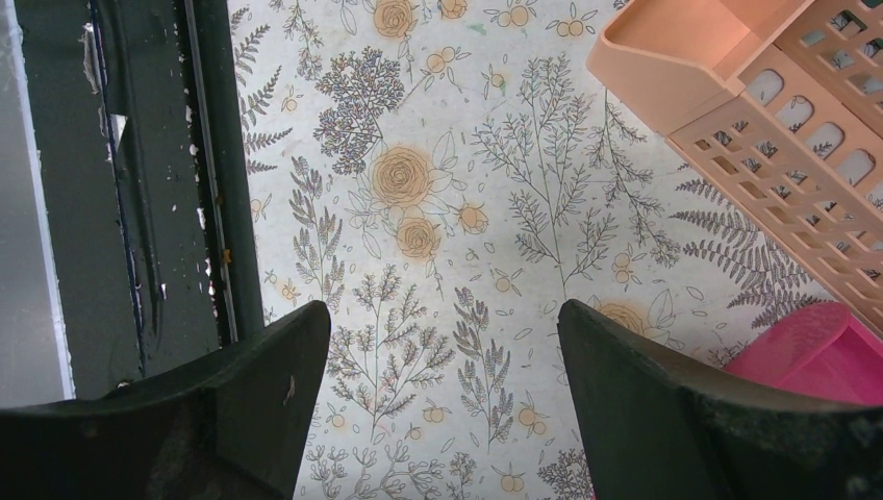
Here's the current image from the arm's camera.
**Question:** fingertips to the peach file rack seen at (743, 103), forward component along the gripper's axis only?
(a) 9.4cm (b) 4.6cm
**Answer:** a

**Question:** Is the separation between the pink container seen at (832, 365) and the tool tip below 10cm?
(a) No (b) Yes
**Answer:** a

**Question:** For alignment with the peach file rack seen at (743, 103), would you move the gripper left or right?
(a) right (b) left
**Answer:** a

